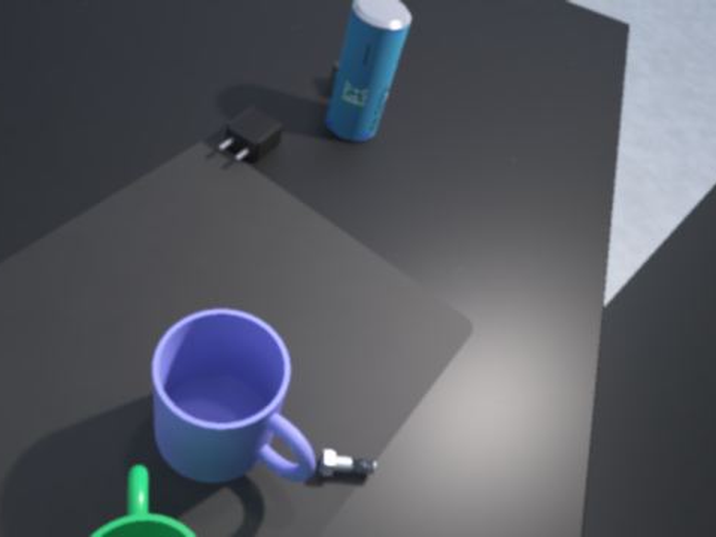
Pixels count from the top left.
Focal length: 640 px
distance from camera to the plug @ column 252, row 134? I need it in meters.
approximately 0.587 m
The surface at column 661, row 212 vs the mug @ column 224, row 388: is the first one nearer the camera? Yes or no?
no
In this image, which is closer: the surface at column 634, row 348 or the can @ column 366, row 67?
the can @ column 366, row 67
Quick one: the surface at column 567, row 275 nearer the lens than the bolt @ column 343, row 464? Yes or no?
no
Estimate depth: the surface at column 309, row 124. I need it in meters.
approximately 0.656 m
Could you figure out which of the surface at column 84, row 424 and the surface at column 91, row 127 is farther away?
the surface at column 91, row 127
